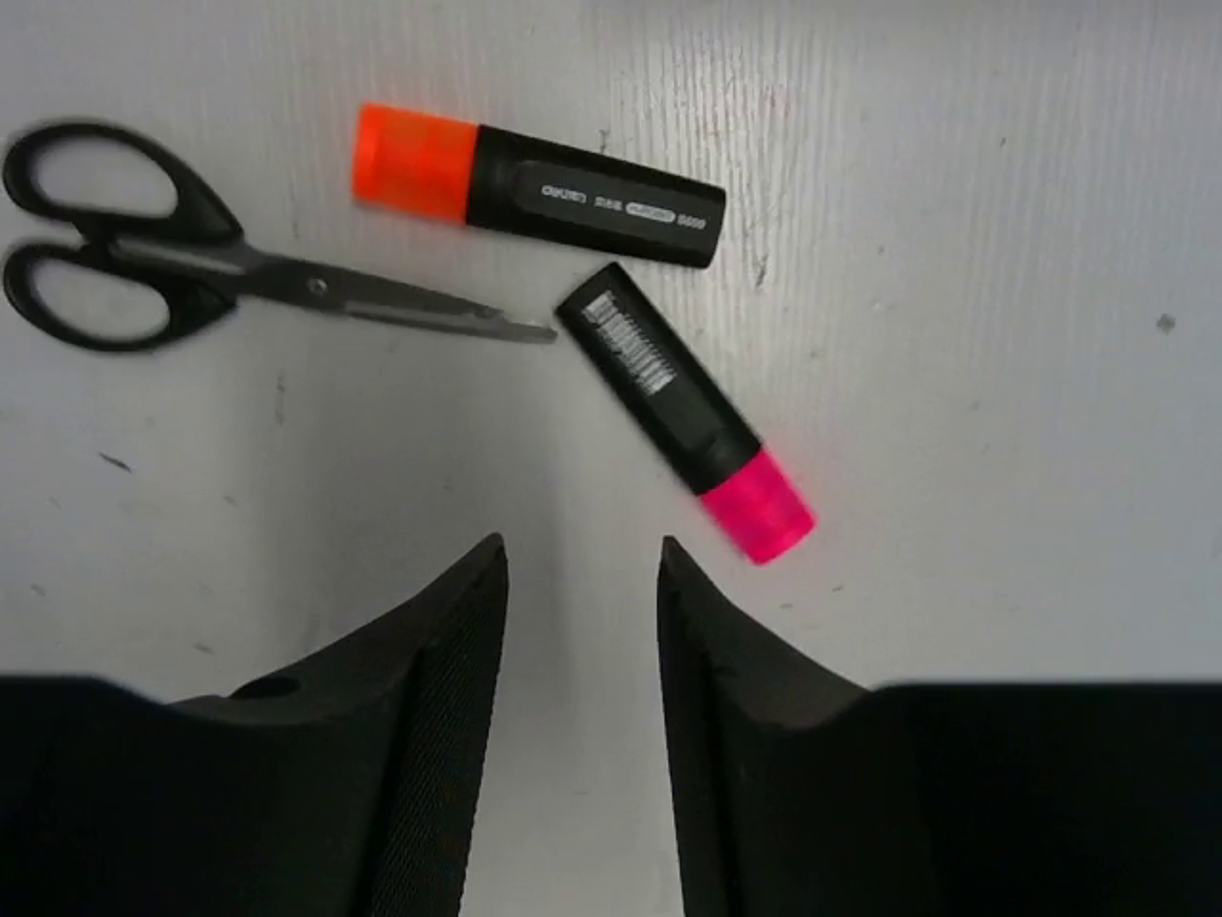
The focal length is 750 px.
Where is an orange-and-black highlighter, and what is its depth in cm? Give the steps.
Pixel: (485, 176)
Edge pixels: (356, 151), (719, 223)
Size in pixels = √((719 − 356)² + (223 − 151)²) = 370 px
Real size ≈ 10.3 cm
Distance = focal length × real size ÷ size in pixels = 750 × 10.3 ÷ 370 = 20.9 cm
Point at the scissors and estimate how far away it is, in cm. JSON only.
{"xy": [188, 253], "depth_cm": 21.5}
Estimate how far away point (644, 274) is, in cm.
23.0
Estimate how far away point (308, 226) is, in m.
0.220
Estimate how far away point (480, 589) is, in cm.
11.8
